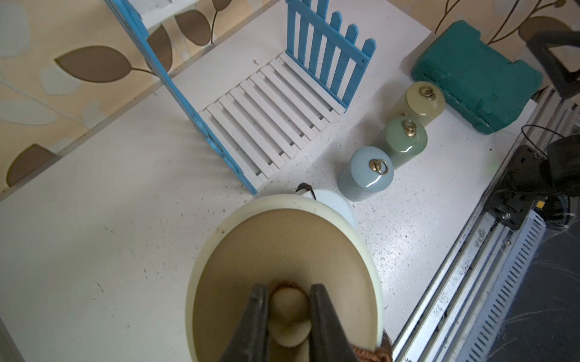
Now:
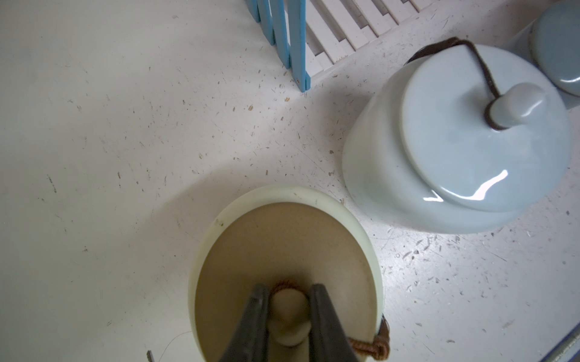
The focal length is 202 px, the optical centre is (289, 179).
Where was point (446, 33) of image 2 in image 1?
[329, 146]
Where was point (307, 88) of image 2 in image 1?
[255, 193]
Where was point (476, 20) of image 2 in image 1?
[344, 136]
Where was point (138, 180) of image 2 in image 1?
[158, 271]
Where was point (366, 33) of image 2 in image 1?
[283, 157]
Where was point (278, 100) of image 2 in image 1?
[240, 203]
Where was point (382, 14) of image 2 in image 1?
[291, 145]
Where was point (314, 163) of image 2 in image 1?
hidden
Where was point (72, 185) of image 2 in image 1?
[113, 285]
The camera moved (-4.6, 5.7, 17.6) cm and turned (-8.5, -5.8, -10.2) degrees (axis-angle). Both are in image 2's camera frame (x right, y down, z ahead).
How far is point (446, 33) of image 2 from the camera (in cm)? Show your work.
In image 1: (329, 146)
Lens distortion: small, but non-square pixels can throw off triangulation
Depth ≈ 25.3 cm
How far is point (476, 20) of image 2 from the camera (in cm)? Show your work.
In image 1: (344, 136)
Lens distortion: small, but non-square pixels can throw off triangulation
Depth ≈ 25.7 cm
